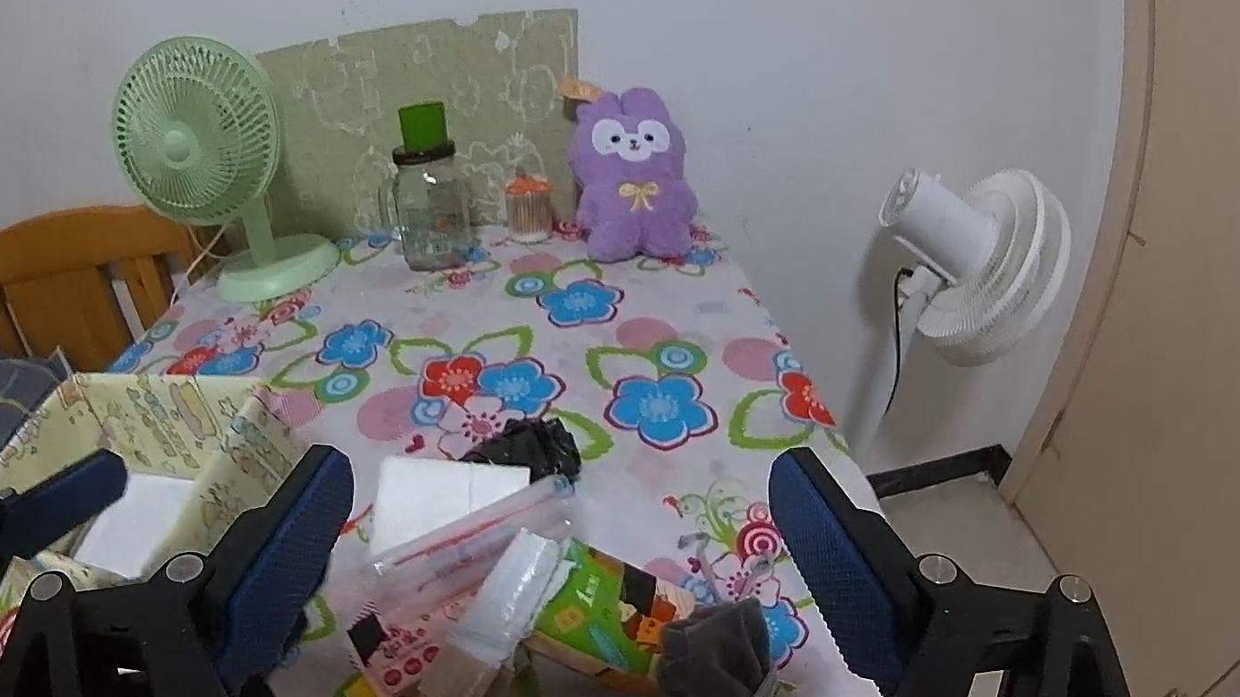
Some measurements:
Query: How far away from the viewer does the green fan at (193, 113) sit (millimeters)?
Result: 447 mm
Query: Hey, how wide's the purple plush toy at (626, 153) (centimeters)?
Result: 12.3 cm
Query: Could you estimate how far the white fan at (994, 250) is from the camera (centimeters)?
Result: 55.2 cm
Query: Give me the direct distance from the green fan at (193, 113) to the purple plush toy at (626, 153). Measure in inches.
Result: 18.7 in
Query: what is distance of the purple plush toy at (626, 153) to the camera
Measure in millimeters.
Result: 610 mm
